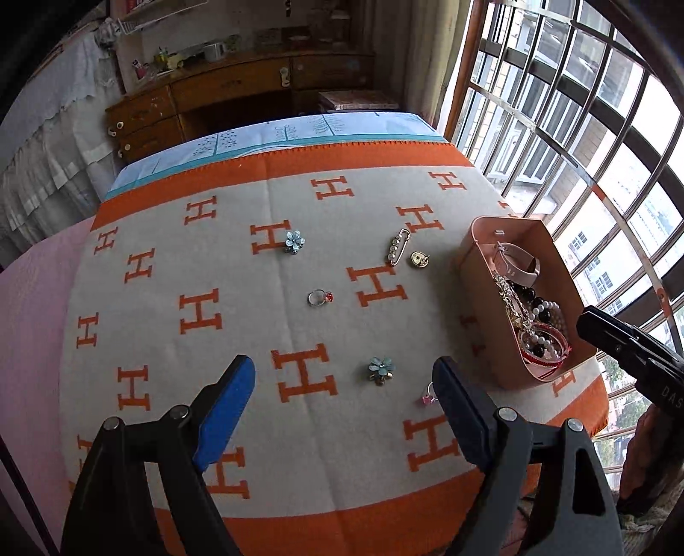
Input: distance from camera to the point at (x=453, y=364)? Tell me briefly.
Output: Around 10.2 centimeters.
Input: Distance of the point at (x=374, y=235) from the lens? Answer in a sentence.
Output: Its depth is about 27.9 centimeters.
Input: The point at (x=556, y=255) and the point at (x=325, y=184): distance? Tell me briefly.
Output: About 30.2 centimeters, straight-line.
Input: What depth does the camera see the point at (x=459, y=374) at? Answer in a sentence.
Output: The camera is 9.4 centimeters from the point at (x=459, y=374).
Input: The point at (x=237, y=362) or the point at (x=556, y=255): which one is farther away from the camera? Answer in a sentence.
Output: I think the point at (x=556, y=255).
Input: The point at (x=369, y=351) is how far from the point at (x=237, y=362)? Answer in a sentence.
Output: My estimate is 13.2 centimeters.
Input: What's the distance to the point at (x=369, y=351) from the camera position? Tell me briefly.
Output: Depth: 21.5 centimeters.
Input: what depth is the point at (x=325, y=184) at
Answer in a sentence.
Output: I'd say 32.1 centimeters.
